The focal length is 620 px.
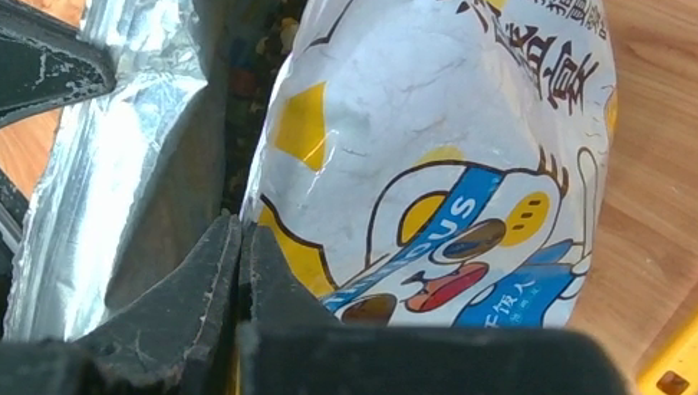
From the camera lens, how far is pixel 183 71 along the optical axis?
169mm

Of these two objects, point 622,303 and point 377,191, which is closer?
point 377,191

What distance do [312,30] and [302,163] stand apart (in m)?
0.031

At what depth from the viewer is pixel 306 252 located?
16.0cm

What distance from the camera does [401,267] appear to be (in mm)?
189

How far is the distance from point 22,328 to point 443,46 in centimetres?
15.7

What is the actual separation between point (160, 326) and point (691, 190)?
1.122 ft

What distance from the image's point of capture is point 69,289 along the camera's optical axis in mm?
179

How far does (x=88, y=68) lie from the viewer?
0.173 metres

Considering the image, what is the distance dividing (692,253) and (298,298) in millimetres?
316

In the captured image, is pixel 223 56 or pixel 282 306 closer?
pixel 282 306

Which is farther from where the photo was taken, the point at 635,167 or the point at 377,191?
the point at 635,167

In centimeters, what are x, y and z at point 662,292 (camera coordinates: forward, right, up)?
(35.4, 16.5, -5.0)

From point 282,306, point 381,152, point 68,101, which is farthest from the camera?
point 68,101

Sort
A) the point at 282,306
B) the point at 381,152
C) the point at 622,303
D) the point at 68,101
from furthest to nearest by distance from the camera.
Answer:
1. the point at 622,303
2. the point at 68,101
3. the point at 381,152
4. the point at 282,306

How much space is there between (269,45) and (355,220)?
71 millimetres

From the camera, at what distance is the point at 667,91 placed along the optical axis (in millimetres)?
362

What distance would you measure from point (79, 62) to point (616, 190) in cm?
30.2

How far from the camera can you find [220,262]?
0.366ft

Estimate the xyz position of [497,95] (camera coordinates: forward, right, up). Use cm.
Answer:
(17.0, 3.9, 2.8)

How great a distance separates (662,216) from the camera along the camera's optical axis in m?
0.357

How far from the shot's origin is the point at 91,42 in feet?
0.588

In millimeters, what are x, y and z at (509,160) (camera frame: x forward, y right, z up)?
(185, 45, 11)
